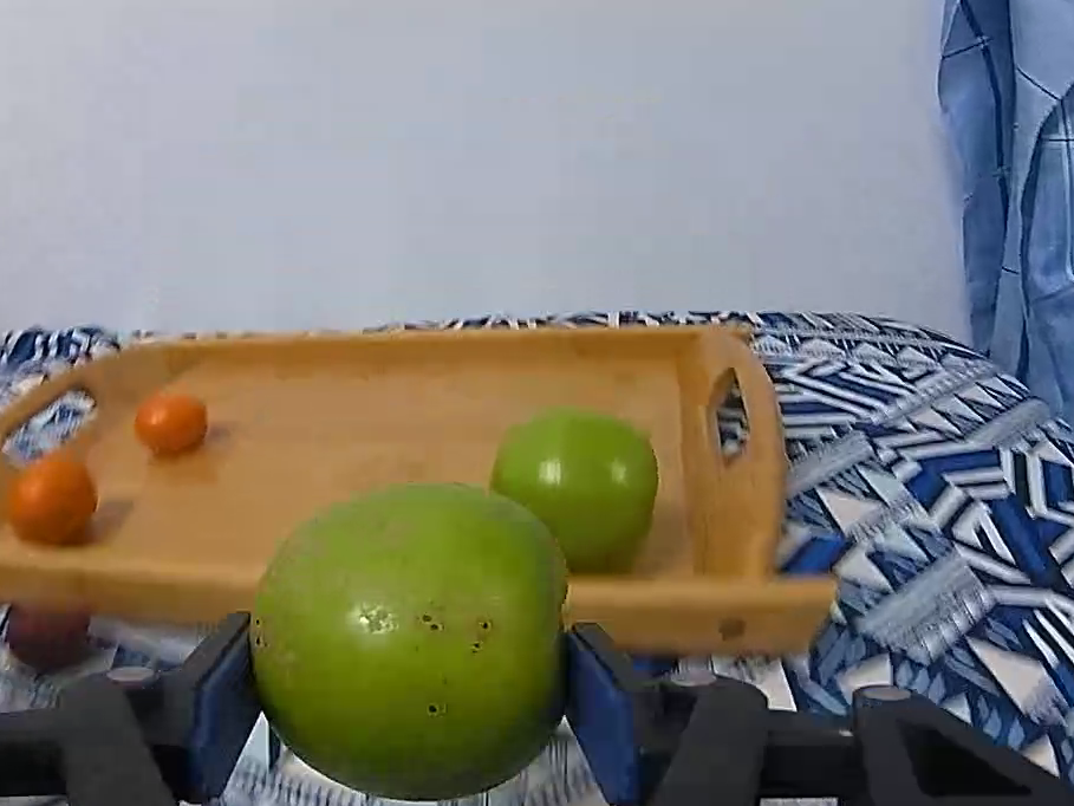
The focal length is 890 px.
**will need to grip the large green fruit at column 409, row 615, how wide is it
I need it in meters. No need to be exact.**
about 0.05m

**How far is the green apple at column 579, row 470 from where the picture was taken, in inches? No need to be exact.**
about 11in

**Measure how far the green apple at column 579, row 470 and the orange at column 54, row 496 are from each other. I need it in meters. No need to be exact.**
about 0.21m

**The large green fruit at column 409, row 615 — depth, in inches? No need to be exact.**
about 5in

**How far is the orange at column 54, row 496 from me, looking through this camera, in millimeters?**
about 335mm

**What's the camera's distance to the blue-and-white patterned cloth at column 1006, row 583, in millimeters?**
about 274mm

